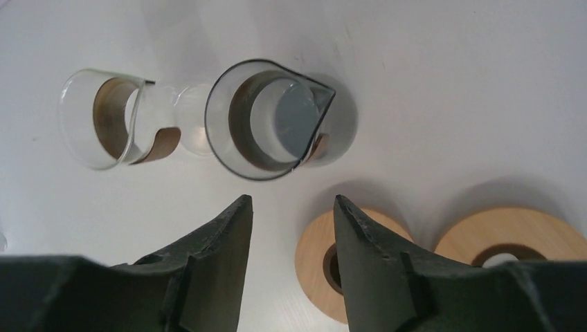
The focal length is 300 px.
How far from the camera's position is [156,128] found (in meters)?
0.230

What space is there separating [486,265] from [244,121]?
0.235 m

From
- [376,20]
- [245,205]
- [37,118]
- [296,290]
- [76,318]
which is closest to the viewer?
[76,318]

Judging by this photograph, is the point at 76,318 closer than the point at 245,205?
Yes

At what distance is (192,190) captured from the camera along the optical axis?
356 mm

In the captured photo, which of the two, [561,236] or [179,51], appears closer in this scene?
[561,236]

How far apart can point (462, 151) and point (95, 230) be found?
470 mm

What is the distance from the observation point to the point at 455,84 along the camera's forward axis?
10.06 inches

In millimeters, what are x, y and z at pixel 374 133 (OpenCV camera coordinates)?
(74, -31, 282)

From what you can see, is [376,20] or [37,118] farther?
[37,118]

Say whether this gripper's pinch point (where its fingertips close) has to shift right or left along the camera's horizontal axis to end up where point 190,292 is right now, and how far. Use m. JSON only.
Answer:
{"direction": "left", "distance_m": 0.020}

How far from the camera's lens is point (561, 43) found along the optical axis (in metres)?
0.229

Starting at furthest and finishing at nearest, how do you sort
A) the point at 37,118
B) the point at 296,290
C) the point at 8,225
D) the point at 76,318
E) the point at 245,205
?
the point at 8,225
the point at 37,118
the point at 296,290
the point at 245,205
the point at 76,318

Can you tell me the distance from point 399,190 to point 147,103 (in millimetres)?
230

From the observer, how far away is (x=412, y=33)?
0.261 metres

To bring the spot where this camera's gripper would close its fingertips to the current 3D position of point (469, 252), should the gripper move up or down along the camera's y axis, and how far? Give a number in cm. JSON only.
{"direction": "down", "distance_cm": 5.6}

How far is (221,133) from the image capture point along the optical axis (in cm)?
18.9

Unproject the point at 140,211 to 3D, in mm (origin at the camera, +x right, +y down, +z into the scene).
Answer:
(-203, 59, 386)

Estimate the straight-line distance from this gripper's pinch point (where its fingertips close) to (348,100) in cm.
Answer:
16.6

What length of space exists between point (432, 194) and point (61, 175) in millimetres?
485

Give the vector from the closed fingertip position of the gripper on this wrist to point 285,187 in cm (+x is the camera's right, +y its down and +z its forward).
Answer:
(-1.0, 0.6, 16.9)

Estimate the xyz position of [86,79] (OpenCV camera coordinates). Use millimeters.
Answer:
(-157, -65, 221)

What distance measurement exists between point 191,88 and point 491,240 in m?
0.329

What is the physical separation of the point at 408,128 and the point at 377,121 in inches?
1.13

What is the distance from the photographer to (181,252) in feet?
0.259

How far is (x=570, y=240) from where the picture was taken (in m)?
0.223

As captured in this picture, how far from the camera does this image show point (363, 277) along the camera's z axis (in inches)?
3.45
